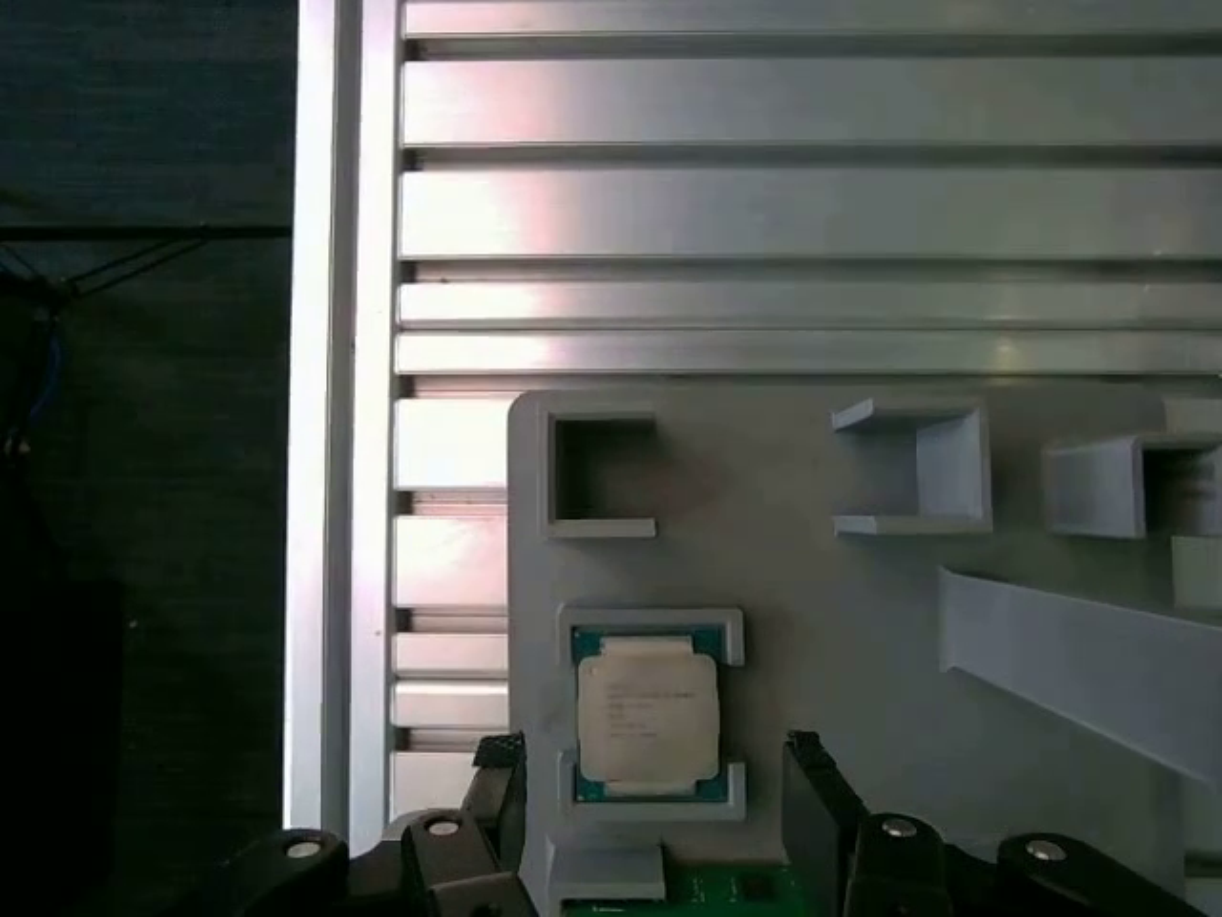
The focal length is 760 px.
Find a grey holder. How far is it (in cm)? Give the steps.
Location: (936, 434)
Edge pixels: (912, 398), (912, 533)
Size in pixels = 533 - 398 = 135 px
Actual size ≈ 3.8 cm
Depth = focal length × actual size / size in pixels = 760 × 3.8 / 135 = 21.4 cm
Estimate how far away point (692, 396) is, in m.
0.252
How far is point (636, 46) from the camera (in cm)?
26.5
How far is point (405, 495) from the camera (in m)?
0.262
